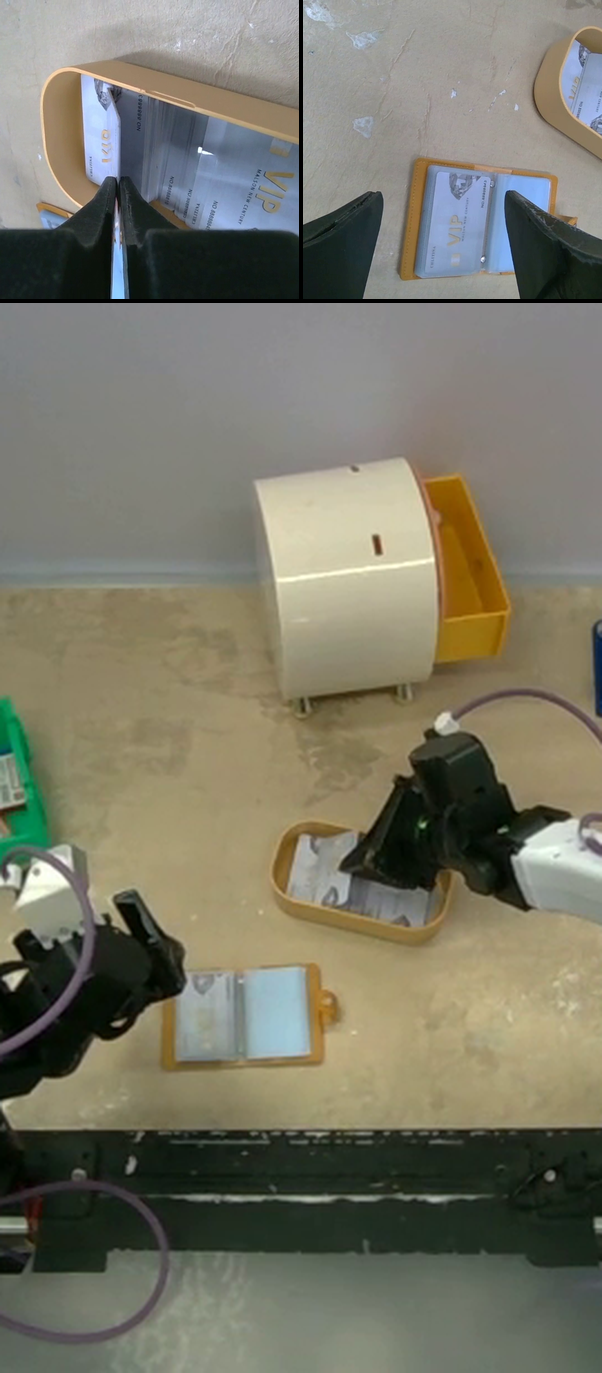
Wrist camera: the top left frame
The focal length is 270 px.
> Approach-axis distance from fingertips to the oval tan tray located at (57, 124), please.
About 0.057 metres along the axis.
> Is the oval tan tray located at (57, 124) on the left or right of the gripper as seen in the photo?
Left, I think.
